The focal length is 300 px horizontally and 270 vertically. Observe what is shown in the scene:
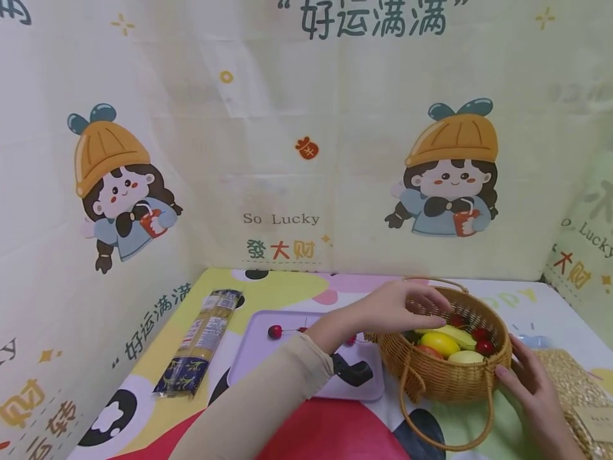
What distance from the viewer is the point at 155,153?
74.3 centimetres

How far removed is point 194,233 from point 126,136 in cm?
31.2

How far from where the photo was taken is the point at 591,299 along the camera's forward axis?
665 mm

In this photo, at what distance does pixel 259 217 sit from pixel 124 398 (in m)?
0.51

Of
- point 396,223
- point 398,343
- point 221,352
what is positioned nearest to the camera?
point 398,343

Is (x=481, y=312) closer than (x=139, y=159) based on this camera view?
Yes

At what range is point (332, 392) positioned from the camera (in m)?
0.54

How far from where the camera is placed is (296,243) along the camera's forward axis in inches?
33.66

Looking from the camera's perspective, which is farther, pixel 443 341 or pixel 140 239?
pixel 140 239

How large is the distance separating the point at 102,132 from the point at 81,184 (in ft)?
0.44

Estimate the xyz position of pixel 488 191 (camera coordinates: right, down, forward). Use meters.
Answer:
(0.450, -0.105, 0.709)

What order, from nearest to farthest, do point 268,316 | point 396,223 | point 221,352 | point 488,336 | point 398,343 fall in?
point 398,343 < point 488,336 < point 221,352 < point 268,316 < point 396,223

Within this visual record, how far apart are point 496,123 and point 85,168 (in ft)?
2.79

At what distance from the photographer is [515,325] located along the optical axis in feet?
2.18

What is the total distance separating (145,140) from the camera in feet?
2.38

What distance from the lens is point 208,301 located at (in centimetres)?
75.3

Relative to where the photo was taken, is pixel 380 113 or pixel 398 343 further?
pixel 380 113

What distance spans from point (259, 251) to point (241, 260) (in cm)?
6.8

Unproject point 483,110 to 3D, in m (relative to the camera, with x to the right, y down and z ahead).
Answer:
(0.380, -0.285, 0.615)

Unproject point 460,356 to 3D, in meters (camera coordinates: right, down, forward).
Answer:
(0.288, 0.263, 0.539)

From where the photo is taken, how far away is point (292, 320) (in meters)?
0.69

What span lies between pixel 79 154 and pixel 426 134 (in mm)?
708

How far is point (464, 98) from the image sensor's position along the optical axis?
619 millimetres
